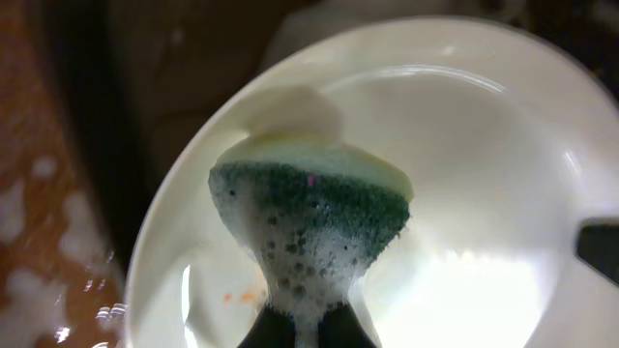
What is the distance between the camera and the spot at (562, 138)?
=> It's 0.119 m away.
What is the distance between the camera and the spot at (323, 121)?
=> It's 0.102 m away.
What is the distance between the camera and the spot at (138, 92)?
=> It's 0.101 m away.
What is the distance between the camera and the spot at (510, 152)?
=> It's 0.119 m away.
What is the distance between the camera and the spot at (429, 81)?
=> It's 0.107 m away.
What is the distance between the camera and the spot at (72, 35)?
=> It's 0.096 m away.
